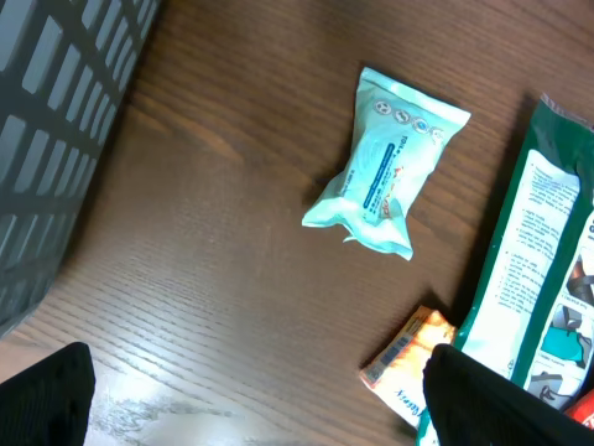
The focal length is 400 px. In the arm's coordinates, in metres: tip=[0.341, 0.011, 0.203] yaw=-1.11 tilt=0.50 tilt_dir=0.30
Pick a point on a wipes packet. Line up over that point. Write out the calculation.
Wipes packet: pixel (407, 123)
Where the gripper would land: (229, 277)
Gap right in the picture ~ 0.124 m
Gap up in the picture ~ 0.114 m
Picture right, in the arm's axes = (cos(yaw), sin(yaw)) = (cos(-1.11), sin(-1.11)) = (0.445, -0.896)
Picture up, in the arm's axes = (-sin(yaw), cos(yaw)) = (0.896, 0.445)
Move = gap right * picture right + gap up * picture up = 0.124 * (0.445, -0.896) + 0.114 * (0.896, 0.445) = (0.157, -0.060) m
Target = tip + move = (0.341, 0.011) + (0.157, -0.060) = (0.498, -0.049) m
Length of the move = sqrt(0.157**2 + (-0.060)**2) = 0.168 m
Already lined up (within 0.02 m)? 0.168 >= 0.02, so no
